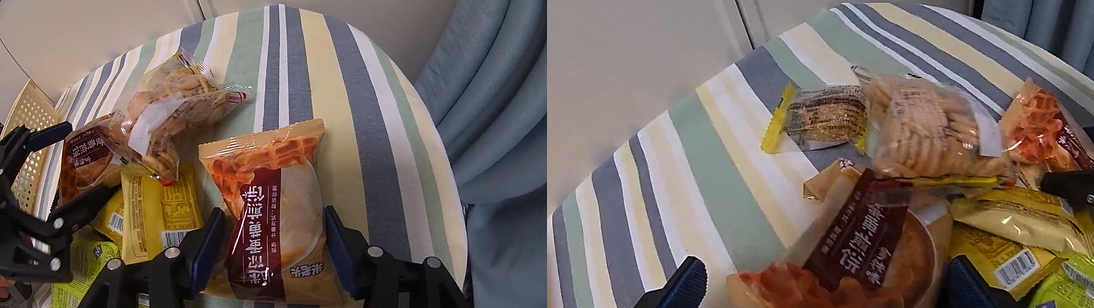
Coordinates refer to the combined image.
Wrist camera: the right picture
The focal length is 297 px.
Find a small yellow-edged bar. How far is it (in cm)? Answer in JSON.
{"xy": [823, 120], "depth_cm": 17.4}
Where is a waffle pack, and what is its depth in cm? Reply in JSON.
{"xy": [850, 294], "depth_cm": 9.0}
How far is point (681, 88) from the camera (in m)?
0.23
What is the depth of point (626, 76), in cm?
18.9
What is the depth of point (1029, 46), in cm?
22.2
